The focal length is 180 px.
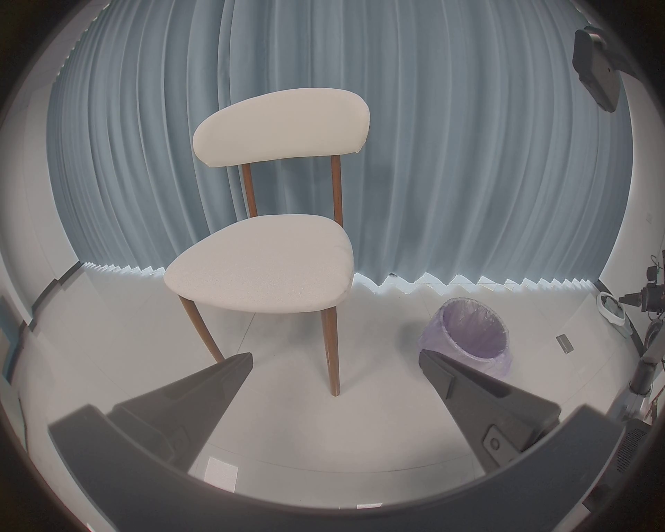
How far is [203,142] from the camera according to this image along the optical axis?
355mm

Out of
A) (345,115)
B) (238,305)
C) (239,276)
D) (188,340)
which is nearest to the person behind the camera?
(238,305)

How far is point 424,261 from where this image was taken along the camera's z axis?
814 mm

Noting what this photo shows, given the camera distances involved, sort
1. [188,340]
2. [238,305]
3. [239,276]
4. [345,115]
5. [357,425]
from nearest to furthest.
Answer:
[238,305], [239,276], [345,115], [357,425], [188,340]

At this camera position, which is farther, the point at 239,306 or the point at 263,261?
the point at 263,261

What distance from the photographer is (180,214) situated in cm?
73.5

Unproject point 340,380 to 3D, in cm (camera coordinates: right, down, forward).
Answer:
(2.5, 37.9, 53.5)

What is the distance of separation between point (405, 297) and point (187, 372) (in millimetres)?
1002

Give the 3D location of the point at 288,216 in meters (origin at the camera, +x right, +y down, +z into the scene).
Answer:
(-0.130, -0.148, 0.514)

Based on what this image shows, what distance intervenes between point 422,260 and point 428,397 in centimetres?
56.7

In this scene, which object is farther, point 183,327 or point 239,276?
point 183,327

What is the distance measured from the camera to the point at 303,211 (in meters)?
0.71

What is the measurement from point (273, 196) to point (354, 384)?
74.2 cm

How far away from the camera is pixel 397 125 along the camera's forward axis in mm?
479

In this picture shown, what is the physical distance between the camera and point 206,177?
0.62 meters

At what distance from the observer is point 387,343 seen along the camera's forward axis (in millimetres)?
644

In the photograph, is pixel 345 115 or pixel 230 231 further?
pixel 230 231

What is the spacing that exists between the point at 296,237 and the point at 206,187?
60.0 cm

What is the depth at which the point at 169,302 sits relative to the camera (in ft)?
2.55

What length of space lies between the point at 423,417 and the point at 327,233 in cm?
60.9

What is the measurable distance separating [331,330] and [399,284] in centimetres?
69.6

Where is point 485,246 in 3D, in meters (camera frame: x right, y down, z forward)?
(0.782, -0.103, 0.746)

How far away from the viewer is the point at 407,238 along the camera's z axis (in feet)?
2.57
